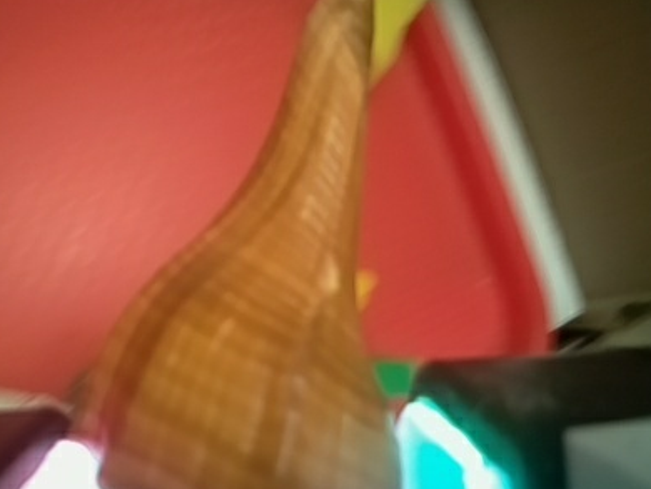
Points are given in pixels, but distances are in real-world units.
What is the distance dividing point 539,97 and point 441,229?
8.6cm

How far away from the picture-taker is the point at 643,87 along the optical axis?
9.71 inches

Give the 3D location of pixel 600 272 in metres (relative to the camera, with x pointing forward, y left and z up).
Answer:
(0.300, -0.143, -0.015)

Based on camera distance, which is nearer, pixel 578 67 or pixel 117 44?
pixel 117 44

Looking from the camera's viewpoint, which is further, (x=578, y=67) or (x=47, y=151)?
(x=578, y=67)

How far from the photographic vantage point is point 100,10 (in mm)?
218

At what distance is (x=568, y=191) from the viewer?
30.0 cm

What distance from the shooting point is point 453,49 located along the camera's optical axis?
28.3cm

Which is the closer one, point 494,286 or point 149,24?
point 149,24

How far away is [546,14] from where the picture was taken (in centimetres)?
27.1

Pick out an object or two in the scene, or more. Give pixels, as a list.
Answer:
- tan-orange ridged shell [259, 344]

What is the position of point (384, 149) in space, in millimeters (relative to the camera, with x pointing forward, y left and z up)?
(271, -29, 46)

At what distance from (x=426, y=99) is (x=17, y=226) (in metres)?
0.20

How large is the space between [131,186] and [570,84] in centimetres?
21.2

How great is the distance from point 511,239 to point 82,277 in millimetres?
204

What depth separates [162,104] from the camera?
0.23 m

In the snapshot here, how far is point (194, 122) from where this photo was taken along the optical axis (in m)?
0.23

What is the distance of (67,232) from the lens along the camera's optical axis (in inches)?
7.99
